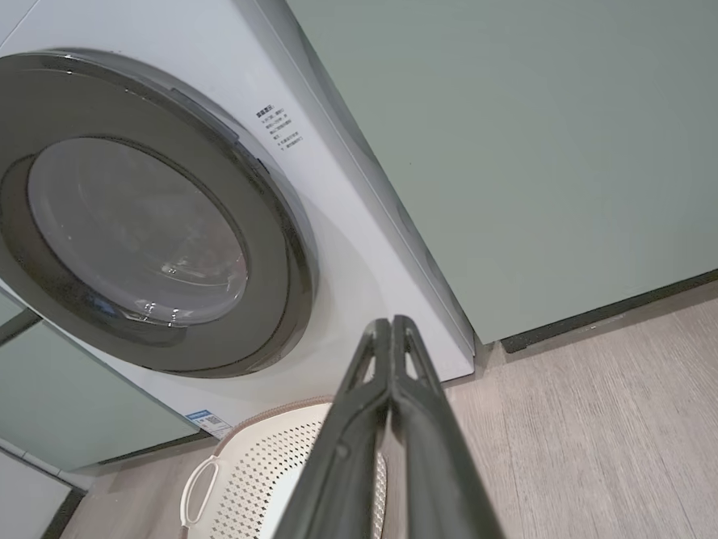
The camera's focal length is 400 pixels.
[request] How far into the scene is the point at (324, 125), counting from the camera?
[reply] The camera is 43.1 cm from the point at (324, 125).
[request] If you measured from the camera, would the point at (220, 31) or the point at (33, 406) be closer?
[reply] Should be the point at (220, 31).
[request] If I'm looking through this camera, how far away is the point at (623, 27)?
[reply] It's roughly 33.9 cm from the lens.
[request] What's the distance from my viewpoint to the point at (693, 534)?
[reply] 37.4 cm from the camera.
